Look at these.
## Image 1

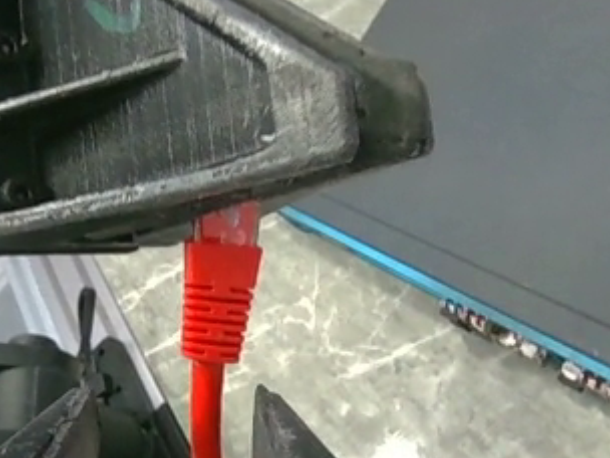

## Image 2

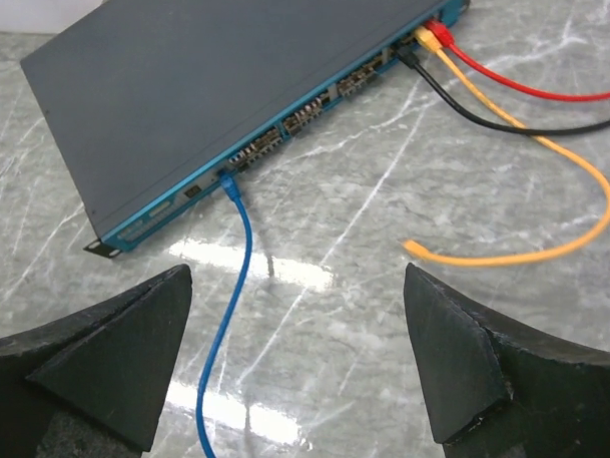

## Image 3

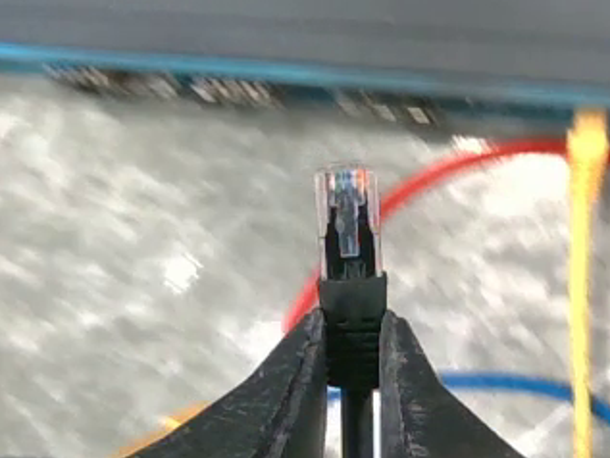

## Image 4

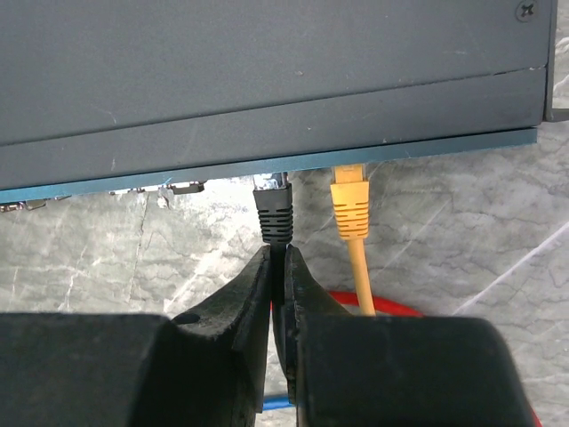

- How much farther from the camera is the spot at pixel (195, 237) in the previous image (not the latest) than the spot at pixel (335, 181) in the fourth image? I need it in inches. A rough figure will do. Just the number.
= 9
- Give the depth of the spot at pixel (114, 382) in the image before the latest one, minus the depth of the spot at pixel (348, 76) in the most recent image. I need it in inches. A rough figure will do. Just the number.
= 10
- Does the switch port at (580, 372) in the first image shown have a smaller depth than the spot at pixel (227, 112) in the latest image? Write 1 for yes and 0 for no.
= 0
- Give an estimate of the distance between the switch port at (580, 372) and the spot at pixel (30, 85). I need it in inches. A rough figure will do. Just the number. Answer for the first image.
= 12
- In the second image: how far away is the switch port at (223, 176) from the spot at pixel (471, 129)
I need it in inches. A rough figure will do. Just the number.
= 10
